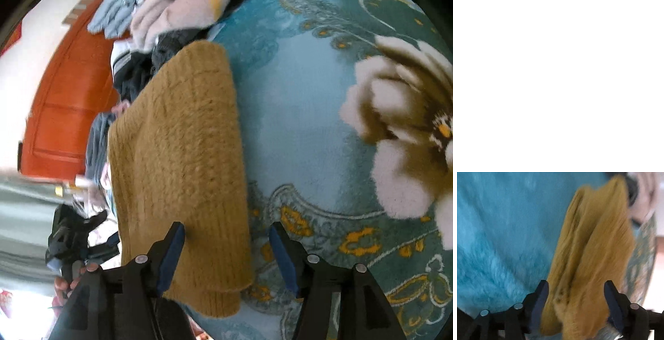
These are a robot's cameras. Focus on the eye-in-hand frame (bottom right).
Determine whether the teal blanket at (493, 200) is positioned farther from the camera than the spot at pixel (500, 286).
No

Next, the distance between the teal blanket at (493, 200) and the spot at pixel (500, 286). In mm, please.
101 millimeters

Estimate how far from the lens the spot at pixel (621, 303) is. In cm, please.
7.9 centimeters

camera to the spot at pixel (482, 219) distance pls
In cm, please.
11.0 centimeters

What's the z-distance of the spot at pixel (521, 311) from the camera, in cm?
7.2 centimeters

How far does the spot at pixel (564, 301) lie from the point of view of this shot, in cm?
16.3 centimeters

